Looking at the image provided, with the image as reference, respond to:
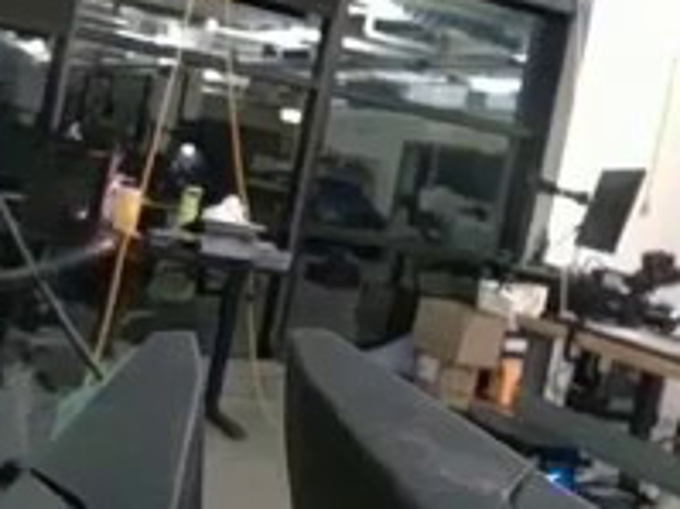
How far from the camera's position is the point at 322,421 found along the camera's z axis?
3.67 inches

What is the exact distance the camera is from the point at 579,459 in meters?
3.284

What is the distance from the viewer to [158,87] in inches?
155.97

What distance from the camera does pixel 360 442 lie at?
0.084 metres

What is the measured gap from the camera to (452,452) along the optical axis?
0.082 meters

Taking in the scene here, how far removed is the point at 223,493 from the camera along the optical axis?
3.207 m

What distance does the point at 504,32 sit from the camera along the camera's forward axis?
478.8cm

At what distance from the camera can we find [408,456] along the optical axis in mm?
80

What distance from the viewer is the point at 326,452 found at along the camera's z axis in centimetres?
9.3
